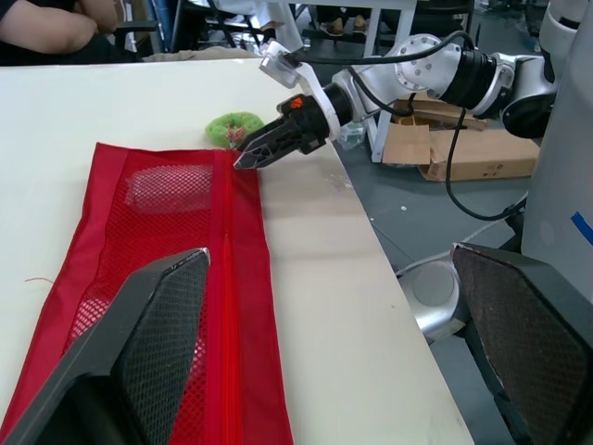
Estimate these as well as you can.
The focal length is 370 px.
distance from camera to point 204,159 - 39.6 cm.
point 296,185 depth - 39.3 cm.
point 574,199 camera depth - 26.0 cm.
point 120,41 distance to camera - 101.0 cm.
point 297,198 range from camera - 37.9 cm.
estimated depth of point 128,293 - 7.1 cm.
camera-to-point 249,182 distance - 38.3 cm.
